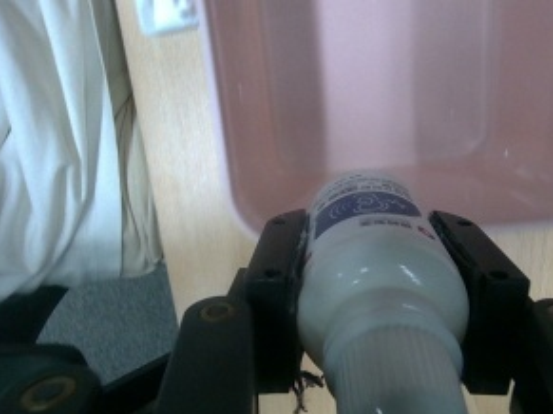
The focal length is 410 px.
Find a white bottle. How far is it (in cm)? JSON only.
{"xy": [384, 308], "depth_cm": 6.7}
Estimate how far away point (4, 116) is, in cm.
26.2
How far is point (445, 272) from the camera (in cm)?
7.5
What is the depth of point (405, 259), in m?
0.073
